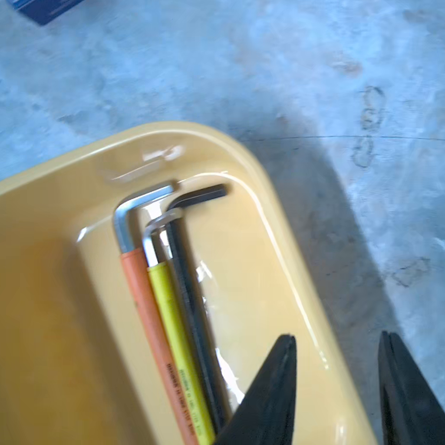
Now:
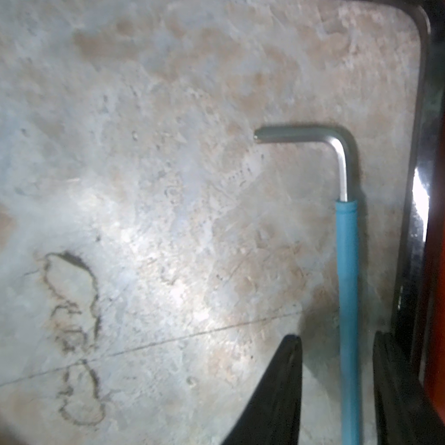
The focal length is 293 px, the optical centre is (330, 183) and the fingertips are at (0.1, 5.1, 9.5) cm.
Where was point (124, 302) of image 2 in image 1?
[392, 115]
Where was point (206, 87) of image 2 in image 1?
[444, 39]
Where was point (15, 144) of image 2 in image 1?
[372, 41]
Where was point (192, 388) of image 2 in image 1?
[408, 163]
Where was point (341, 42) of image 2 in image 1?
out of view
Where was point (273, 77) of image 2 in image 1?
out of view
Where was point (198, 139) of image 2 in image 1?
[437, 58]
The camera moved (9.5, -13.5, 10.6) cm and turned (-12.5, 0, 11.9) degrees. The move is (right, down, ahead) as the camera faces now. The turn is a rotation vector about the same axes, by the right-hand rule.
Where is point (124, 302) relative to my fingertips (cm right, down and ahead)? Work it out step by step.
Same point in image 1: (392, 115)
Lens distortion: small
With the camera's turn undone = (392, 115) rotated by (12.5, 0, -11.9) degrees = (374, 30)
Parallax in y = 30 - 302 = -272 px
Pixels from centre = 30 - 183 = -153 px
Depth = (focal length * move down - pixels from centre * move ahead) / parallax = (293 * (-13.5) - (-153) * 10.6) / (-272) = (-3955.5 - (-1621.8)) / (-272) = -2333.7 / (-272) = 8.6 cm
Right of the camera ~ -6.1 cm
Down from the camera ~ 3.3 cm
From the fingertips = (right, down, depth) - fingertips = (-6.1, 3.3, 8.6) - (0.1, 5.1, 9.5) = (-6.2, -1.8, -0.9) cm
Between the fingers? no
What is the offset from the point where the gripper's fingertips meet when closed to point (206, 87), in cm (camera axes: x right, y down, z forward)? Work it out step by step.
Same point in image 1: (444, 39)
Lens distortion: small
With the camera's turn undone = (444, 39) rotated by (12.5, 0, -11.9) degrees = (418, -77)
Parallax in x = 418 - 206 = 212 px
Pixels from centre = 418 - 330 = 88 px
Depth = (focal length * move right - pixels from centre * move ahead) / parallax = (293 * 9.5 - 88 * 10.6) / 212 = (2783.5 - 932.8) / 212 = 1850.7 / 212 = 8.7 cm
Right of the camera ~ -3.7 cm
Down from the camera ~ -2.7 cm
From the fingertips = (right, down, depth) - fingertips = (-3.7, -2.7, 8.7) - (0.1, 5.1, 9.5) = (-3.8, -7.8, -0.8) cm
Between the fingers? no
